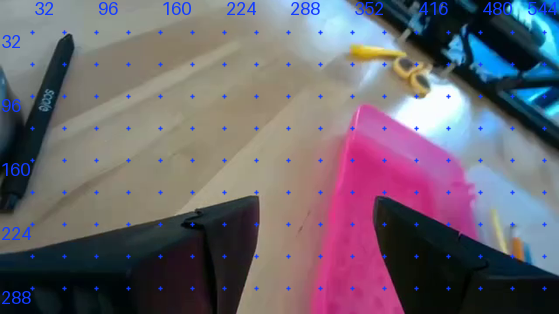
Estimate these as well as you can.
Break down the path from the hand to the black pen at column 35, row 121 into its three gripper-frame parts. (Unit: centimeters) Left by 15.8 cm, up by 2.0 cm and forward by 6.8 cm
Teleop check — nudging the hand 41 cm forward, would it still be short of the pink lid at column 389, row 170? No
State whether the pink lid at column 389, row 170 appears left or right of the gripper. Right
